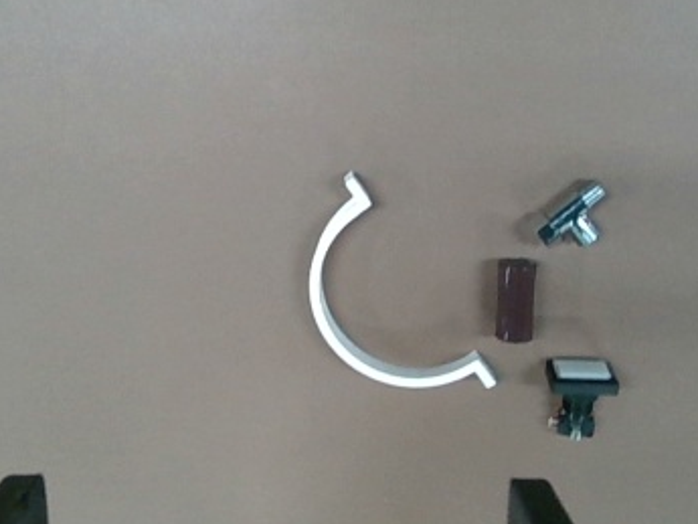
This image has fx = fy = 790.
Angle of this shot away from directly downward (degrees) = 15
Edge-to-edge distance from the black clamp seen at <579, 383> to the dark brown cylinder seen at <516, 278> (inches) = 1
